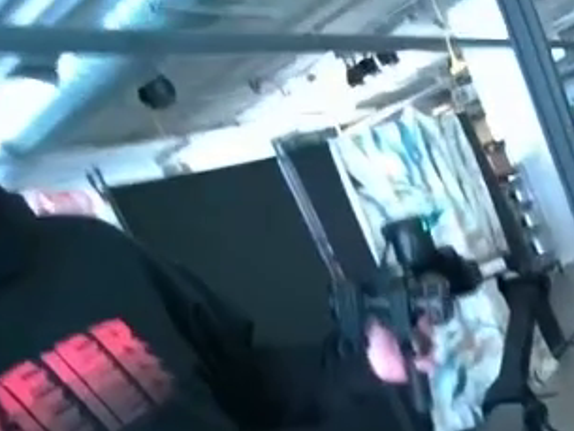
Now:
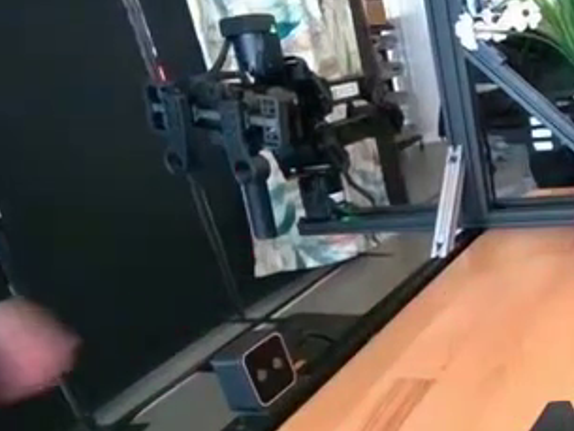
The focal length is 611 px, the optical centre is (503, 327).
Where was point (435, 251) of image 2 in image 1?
out of view
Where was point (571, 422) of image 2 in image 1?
on the gripper
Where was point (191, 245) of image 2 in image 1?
[384, 423]
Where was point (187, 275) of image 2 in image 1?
out of view
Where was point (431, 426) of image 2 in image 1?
out of view
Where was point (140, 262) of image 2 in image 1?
out of view
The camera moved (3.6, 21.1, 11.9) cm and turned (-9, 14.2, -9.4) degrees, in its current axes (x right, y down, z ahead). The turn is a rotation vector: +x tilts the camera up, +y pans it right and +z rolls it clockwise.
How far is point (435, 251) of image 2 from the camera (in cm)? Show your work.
In image 1: out of view, so can't triangulate
Estimated depth ≈ 72.7 cm
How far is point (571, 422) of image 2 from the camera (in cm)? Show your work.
In image 1: it moves with the camera, so can't triangulate
Estimated depth ≈ 9.3 cm
